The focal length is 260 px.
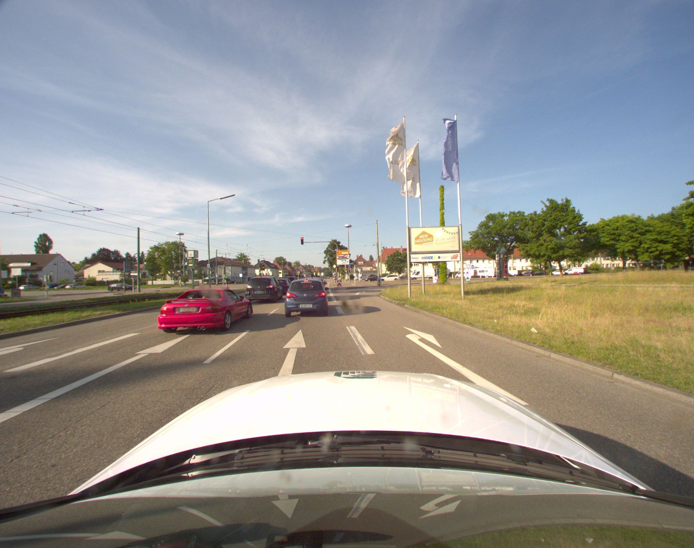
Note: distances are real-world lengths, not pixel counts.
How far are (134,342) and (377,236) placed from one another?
35.0 meters

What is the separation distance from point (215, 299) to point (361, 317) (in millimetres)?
5003

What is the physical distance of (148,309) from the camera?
12.5 meters

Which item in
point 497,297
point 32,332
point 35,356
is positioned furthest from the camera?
point 497,297

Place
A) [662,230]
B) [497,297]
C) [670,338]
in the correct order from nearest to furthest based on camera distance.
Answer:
[670,338]
[497,297]
[662,230]

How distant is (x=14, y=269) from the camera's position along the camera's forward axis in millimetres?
28450

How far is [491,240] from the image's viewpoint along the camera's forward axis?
175ft

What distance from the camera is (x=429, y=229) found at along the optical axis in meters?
15.8

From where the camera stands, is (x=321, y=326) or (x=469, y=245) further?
(x=469, y=245)

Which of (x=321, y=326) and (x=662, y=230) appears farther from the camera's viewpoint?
(x=662, y=230)

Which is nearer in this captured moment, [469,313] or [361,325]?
[361,325]

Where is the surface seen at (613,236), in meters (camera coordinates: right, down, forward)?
(37.90, -5.12, 37.70)

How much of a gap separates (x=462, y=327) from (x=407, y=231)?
29.2 feet

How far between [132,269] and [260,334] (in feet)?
162

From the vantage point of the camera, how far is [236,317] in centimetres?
838

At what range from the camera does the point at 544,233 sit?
130 feet

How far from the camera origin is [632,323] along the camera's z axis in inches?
290

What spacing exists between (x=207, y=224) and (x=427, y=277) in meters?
46.3

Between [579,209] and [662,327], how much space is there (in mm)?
38626

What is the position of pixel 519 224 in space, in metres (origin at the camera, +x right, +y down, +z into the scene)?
(31.86, -9.01, 49.37)

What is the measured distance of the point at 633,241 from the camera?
3586 cm

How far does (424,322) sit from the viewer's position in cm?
872

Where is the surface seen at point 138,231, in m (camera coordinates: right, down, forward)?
(-32.81, -6.16, 39.83)
